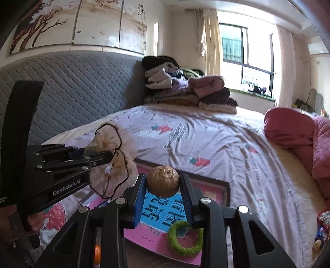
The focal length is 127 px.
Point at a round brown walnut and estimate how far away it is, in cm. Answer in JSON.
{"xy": [162, 181], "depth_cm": 10.6}
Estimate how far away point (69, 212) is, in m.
0.208
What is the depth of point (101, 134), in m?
0.168
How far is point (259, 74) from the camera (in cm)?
217.3
